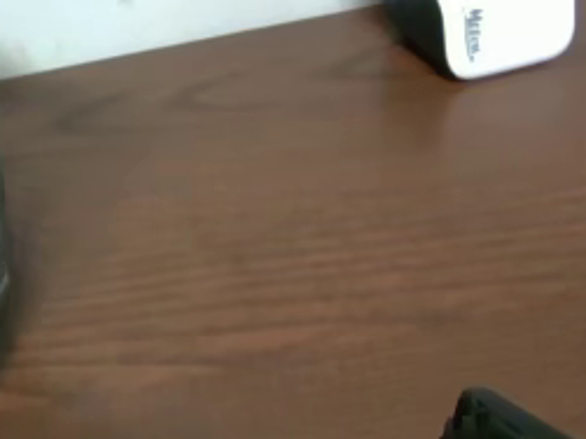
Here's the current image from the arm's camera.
camera range to the spot at (52, 332): 35.0 cm
camera range to the spot at (356, 190): 43.2 cm
camera range to the spot at (239, 360): 33.5 cm
camera range to the spot at (180, 1): 60.0 cm
